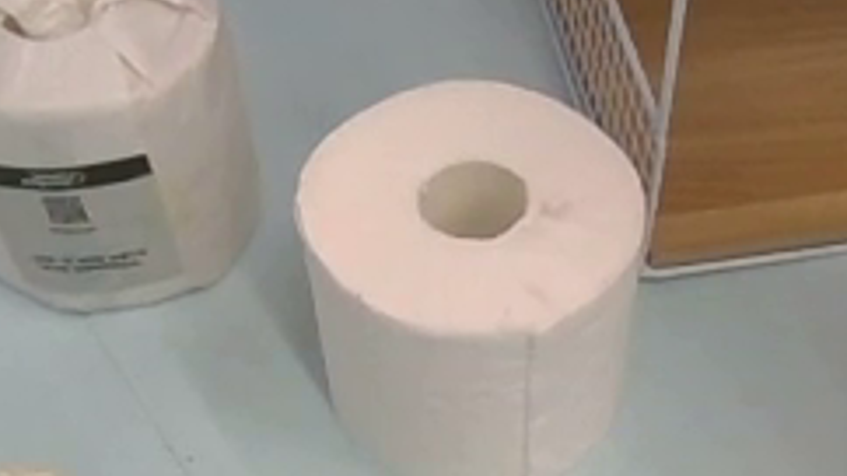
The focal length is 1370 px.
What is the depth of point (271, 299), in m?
0.538
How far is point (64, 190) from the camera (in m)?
0.471
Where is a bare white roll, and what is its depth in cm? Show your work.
Position in the image: (474, 222)
Edge pixels: (321, 320), (637, 258)
Size in pixels = √((637 − 321)² + (320 − 258)²) = 322 px
True size ≈ 10.5 cm
Distance from the camera = focal length × true size / size in pixels = 1370 × 10.5 / 322 = 44.7 cm
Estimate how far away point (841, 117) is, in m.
0.612
